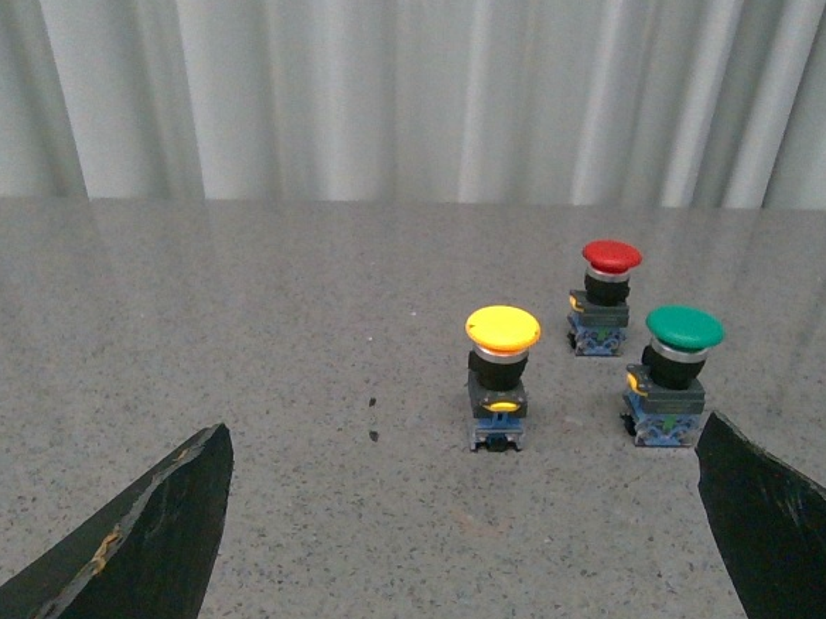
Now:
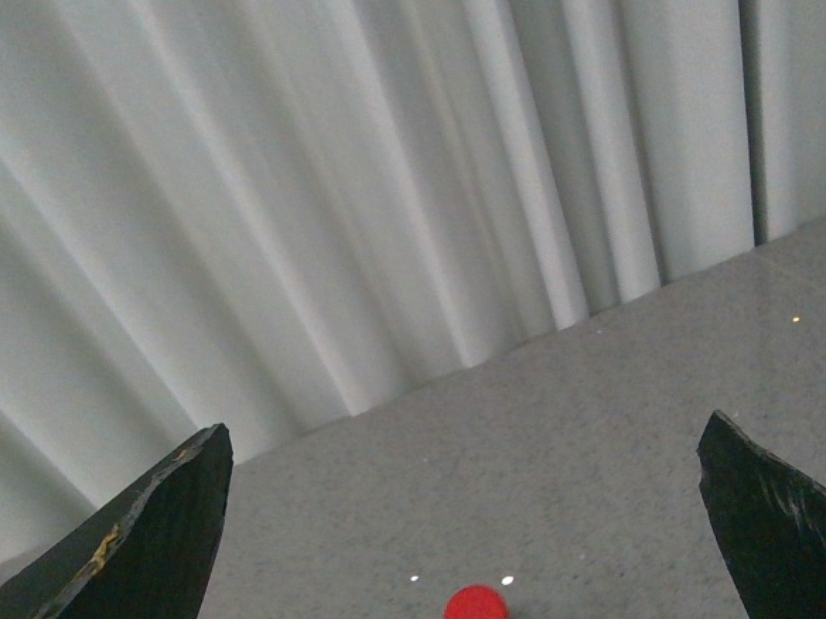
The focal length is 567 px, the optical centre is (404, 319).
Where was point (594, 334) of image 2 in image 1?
[698, 213]
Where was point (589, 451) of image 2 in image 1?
[683, 262]
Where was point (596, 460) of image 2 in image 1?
[689, 267]
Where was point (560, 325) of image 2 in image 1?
[667, 202]
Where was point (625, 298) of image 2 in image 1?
[730, 203]
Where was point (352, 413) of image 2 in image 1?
[462, 199]
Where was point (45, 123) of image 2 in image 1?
out of view
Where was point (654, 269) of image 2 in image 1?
[767, 185]
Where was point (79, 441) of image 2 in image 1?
[228, 116]
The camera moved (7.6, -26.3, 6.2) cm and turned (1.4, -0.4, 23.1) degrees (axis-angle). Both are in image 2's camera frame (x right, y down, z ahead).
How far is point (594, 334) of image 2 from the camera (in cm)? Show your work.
Match in image 1: (698, 213)
Lens distortion: small
With the camera's turn undone = (698, 213) rotated by (-1.4, 0.4, -23.1) degrees = (639, 120)
Shift in y = 120 − 334 = -214 px
Pixels from centre = 120 − 319 = -199 px
Depth = (focal length × move down − pixels from centre × move ahead) ÷ shift = (567 × (-26.3) − (-199) × 6.2) ÷ (-214) = (-14912.1 − (-1233.8)) ÷ (-214) = -13678.3 ÷ (-214) = 63.9 cm
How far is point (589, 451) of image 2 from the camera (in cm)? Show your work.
Match in image 1: (683, 262)
Lens distortion: small
With the camera's turn undone = (683, 262) rotated by (-1.4, 0.4, -23.1) degrees = (645, 170)
Shift in y = 170 − 451 = -281 px
Pixels from centre = 170 − 319 = -149 px
Depth = (focal length × move down − pixels from centre × move ahead) ÷ shift = (567 × (-26.3) − (-149) × 6.2) ÷ (-281) = (-14912.1 − (-923.8)) ÷ (-281) = -13988.3 ÷ (-281) = 49.8 cm
